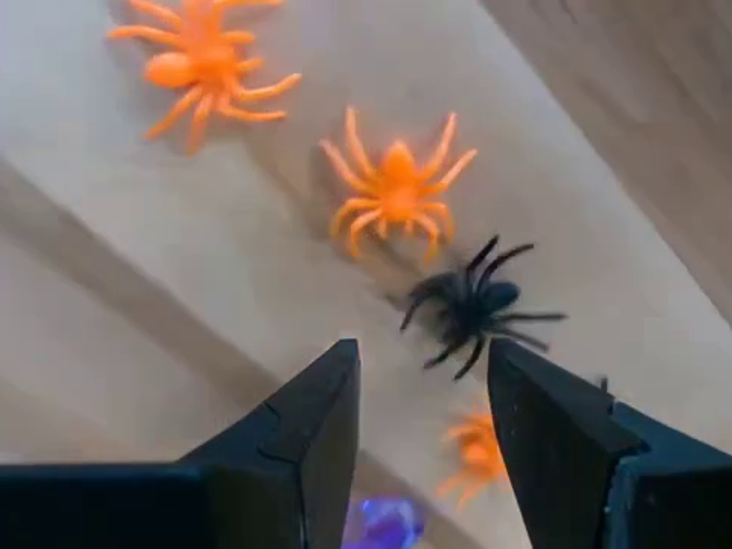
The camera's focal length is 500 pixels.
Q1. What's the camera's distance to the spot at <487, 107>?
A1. 9.5cm

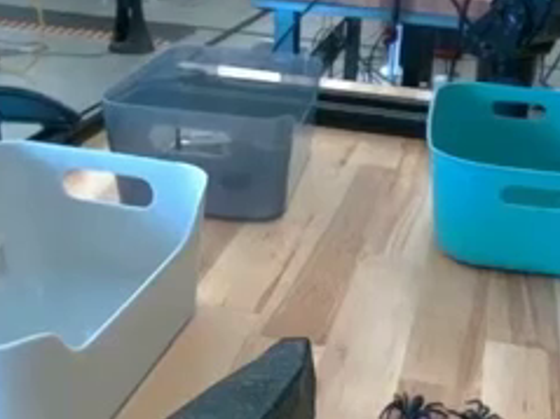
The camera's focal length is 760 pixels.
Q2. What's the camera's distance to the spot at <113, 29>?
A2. 484.7cm

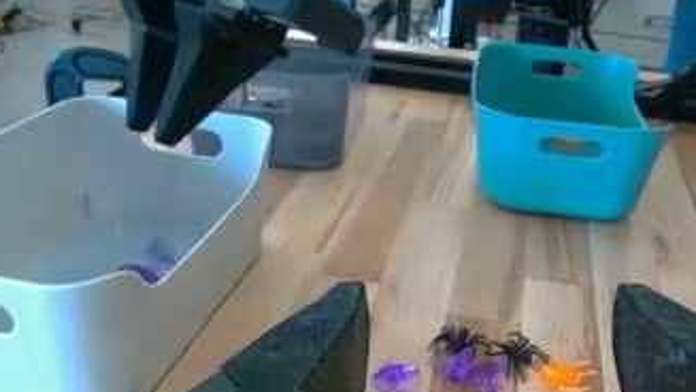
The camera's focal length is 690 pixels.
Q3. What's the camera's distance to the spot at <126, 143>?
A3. 46.8cm

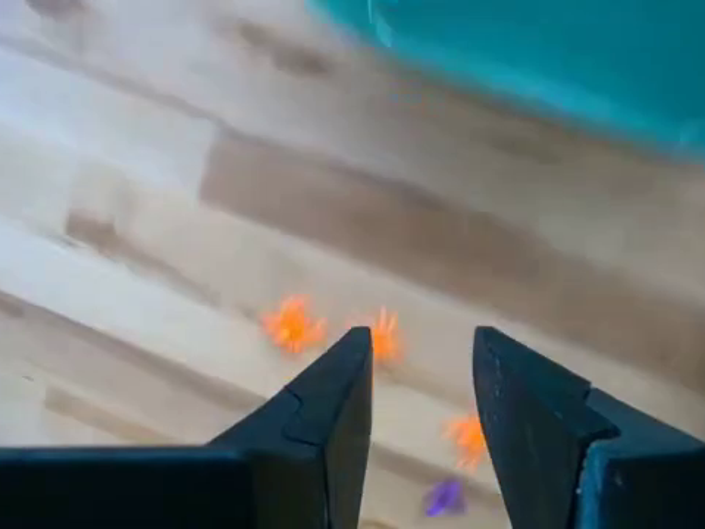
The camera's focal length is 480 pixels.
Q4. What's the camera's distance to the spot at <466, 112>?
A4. 22.0cm

